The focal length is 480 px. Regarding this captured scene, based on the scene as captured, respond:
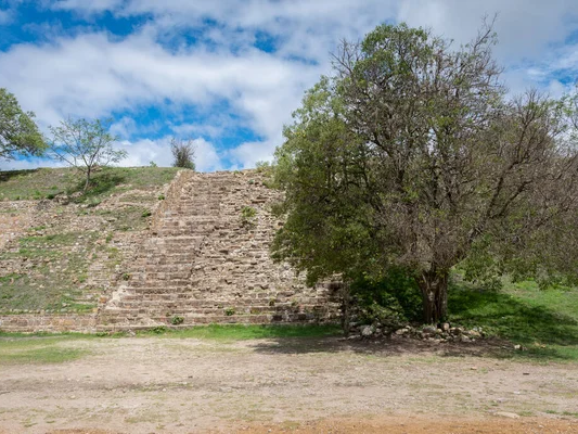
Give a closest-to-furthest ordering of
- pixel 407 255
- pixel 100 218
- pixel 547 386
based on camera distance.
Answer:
pixel 547 386 < pixel 407 255 < pixel 100 218

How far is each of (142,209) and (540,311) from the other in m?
17.9

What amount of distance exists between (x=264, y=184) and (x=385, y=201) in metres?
15.6

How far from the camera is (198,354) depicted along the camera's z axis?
11.6 metres

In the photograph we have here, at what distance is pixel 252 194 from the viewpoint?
2538 centimetres

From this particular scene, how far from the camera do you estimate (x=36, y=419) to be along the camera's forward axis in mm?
6402

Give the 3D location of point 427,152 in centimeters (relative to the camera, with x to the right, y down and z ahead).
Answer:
(357, -166, 1227)

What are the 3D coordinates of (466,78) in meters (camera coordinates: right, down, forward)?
(4.76, -3.70, 12.76)

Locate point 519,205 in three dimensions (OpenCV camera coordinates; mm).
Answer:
(5810, -287, 11992)

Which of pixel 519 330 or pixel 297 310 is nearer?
pixel 519 330

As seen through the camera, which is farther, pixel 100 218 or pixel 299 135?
pixel 100 218

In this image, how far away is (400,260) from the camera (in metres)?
11.1

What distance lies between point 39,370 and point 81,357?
4.93ft

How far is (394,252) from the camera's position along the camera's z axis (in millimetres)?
11761

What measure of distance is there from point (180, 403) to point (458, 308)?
34.8 feet

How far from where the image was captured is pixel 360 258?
12.0m

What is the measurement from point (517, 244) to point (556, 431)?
6.50 m

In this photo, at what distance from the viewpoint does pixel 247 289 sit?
17.4 metres

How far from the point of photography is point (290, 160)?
13.2 meters

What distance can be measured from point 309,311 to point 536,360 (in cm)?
723

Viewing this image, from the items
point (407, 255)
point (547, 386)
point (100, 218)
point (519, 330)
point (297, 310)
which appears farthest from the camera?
point (100, 218)

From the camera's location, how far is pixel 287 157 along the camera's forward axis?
522 inches

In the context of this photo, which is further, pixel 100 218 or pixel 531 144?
pixel 100 218
